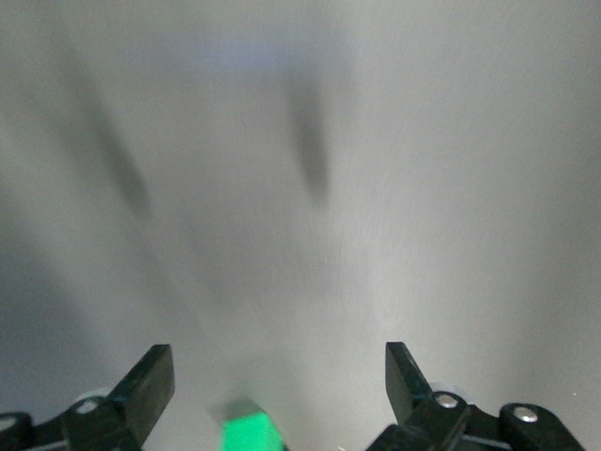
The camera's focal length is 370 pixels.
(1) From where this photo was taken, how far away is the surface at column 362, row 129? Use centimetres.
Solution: 17.4 cm.
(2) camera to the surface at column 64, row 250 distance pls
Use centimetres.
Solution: 19.6 cm.
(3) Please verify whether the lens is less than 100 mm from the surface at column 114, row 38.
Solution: No.
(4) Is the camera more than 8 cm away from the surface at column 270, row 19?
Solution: Yes.
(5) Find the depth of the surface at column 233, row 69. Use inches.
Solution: 6.2 in.
